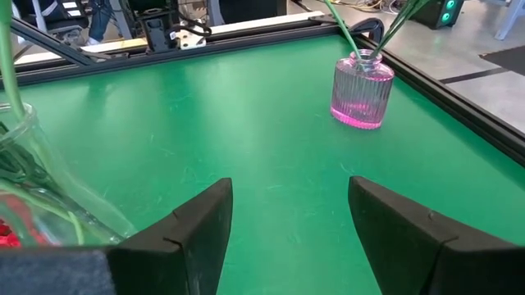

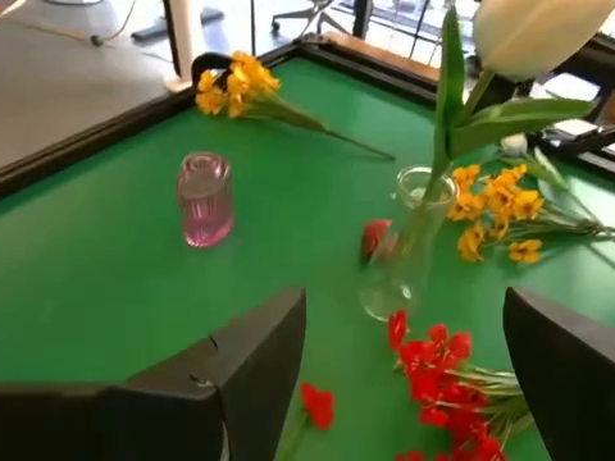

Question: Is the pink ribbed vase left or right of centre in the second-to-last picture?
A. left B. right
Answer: B. right

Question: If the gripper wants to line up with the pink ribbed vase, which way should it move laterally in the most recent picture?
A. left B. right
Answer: A. left

